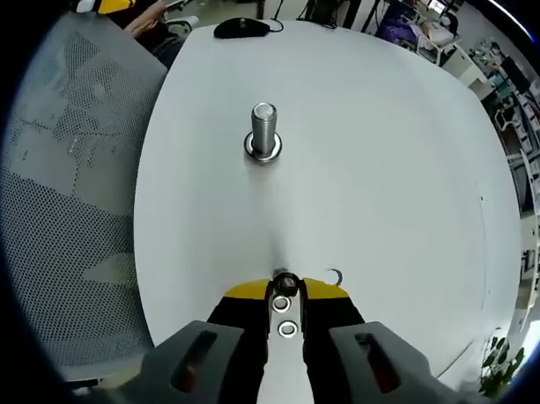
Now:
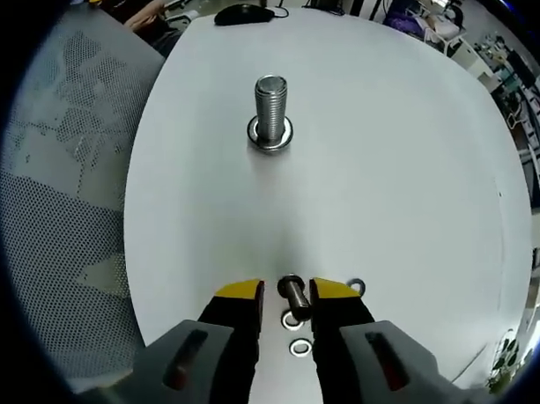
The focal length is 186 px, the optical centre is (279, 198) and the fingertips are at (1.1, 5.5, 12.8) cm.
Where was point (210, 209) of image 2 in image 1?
[211, 212]
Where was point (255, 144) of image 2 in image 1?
[250, 156]
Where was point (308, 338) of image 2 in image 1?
[295, 321]
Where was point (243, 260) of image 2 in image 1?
[241, 259]
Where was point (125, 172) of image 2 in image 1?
[132, 178]
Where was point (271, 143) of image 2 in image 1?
[264, 156]
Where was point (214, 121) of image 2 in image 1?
[214, 134]
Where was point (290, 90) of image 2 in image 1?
[280, 111]
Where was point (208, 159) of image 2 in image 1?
[209, 168]
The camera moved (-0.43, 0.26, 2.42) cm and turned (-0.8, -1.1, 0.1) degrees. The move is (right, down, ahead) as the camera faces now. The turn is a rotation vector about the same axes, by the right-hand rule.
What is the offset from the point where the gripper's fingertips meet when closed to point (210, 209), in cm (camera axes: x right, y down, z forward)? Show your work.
Match in image 1: (211, 212)
Lens distortion: small
With the camera's turn undone = (211, 212) rotated by (0.8, 1.1, -0.1) degrees = (215, 209)
Shift in x = 215 - 210 = 5 px, too small to triangulate
Depth: about 14.3 cm
Right of the camera: about -5.6 cm
Down from the camera: about 0.8 cm
From the fingertips = (right, down, depth) - fingertips = (-5.6, 0.8, 14.3) - (1.1, 5.5, 12.8) = (-6.7, -4.7, 1.5) cm
Would the fingertips close on that exact spot? no
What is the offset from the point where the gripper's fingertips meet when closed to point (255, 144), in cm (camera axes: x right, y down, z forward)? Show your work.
Match in image 1: (250, 156)
Lens distortion: too large to triangulate
Depth: about 14.2 cm
Right of the camera: about -1.9 cm
Down from the camera: about -4.3 cm
From the fingertips = (right, down, depth) - fingertips = (-1.9, -4.3, 14.2) - (1.1, 5.5, 12.8) = (-3.0, -9.8, 1.4) cm
Would the fingertips close on that exact spot? no
